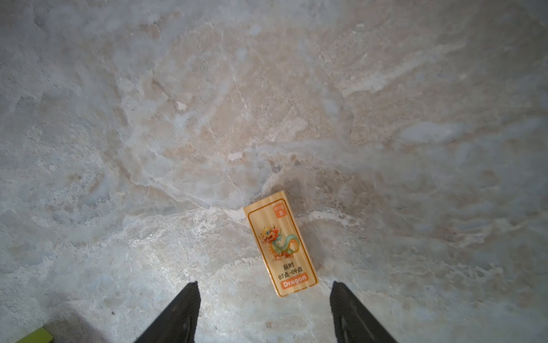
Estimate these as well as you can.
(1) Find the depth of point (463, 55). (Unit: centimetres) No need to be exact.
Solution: 12
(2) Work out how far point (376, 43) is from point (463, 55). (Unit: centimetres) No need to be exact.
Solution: 5
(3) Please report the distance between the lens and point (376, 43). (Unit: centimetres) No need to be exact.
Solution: 13
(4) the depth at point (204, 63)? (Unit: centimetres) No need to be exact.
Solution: 14
